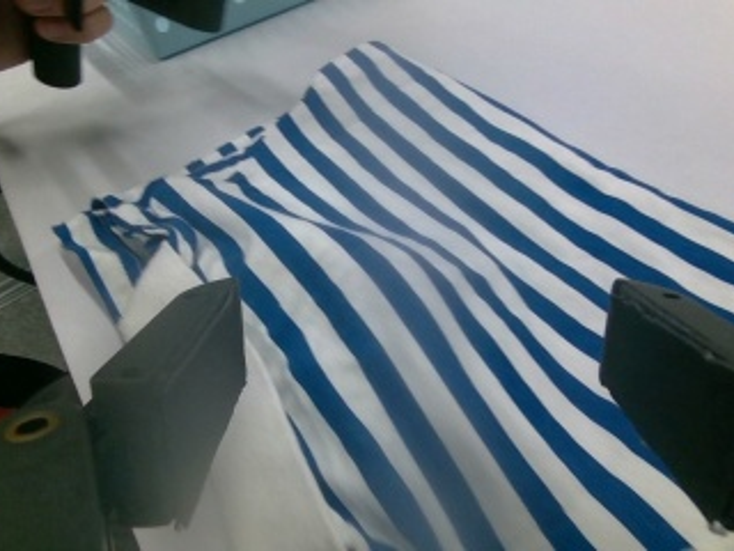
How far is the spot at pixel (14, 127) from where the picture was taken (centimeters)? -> about 32.4 cm
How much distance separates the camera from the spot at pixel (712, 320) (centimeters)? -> about 7.7 cm
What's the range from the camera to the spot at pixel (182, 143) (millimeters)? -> about 284 mm
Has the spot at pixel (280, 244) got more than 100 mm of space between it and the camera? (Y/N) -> Y
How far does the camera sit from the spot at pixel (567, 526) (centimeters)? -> about 13.2 cm
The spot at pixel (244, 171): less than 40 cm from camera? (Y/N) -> Y
